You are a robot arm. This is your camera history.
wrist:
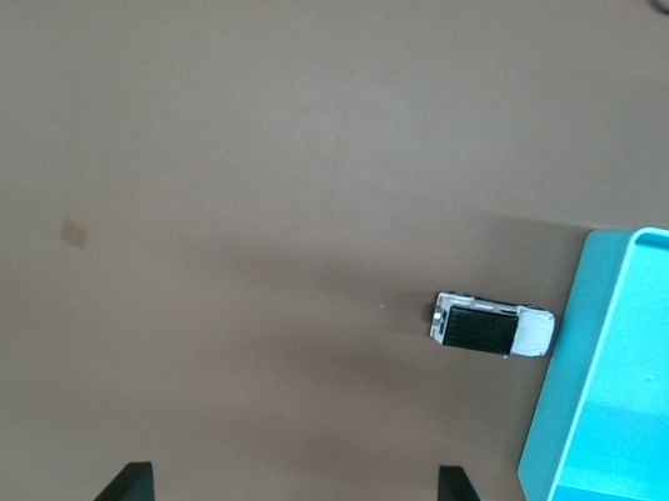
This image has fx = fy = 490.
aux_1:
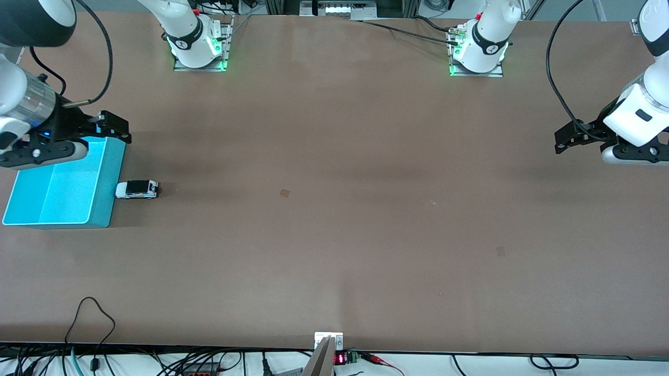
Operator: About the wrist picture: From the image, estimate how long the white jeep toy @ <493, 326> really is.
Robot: close to 12.9 centimetres
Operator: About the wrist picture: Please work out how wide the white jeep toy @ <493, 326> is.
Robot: The white jeep toy @ <493, 326>: about 5.0 centimetres.
